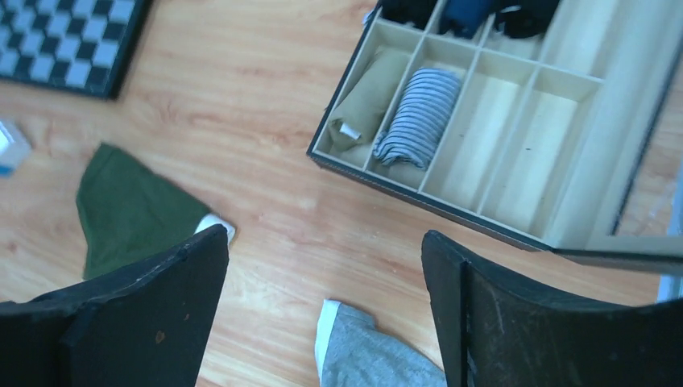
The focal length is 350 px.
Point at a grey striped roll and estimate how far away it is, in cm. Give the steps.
Position in the image: (406, 144)
Edge pixels: (397, 110), (445, 129)
Span in pixels = √((445 − 397)² + (129 − 110)²) = 52 px
Real span ≈ 5.1 cm
Distance = focal length × real span / span in pixels = 350 × 5.1 / 52 = 34.3 cm
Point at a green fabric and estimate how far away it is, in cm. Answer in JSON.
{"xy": [141, 215], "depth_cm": 44.1}
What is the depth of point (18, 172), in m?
0.512
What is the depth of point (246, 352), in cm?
38.7
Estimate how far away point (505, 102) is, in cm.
37.6
